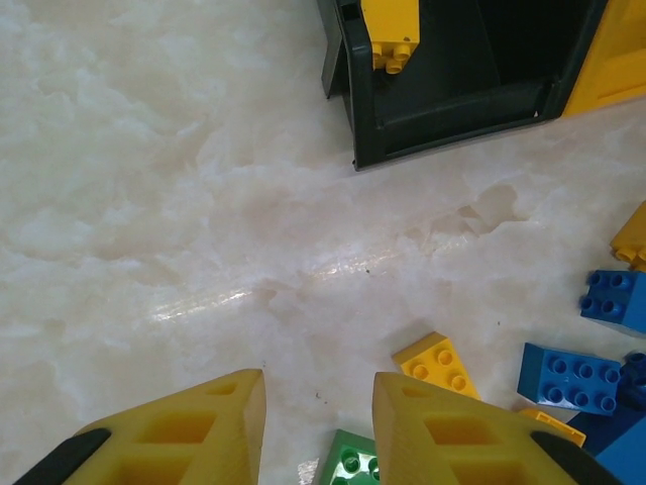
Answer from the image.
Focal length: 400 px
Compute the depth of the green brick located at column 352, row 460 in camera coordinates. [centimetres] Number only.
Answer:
21.8
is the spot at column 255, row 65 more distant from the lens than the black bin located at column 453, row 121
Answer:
yep
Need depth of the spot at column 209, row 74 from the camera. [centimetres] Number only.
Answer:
23.7
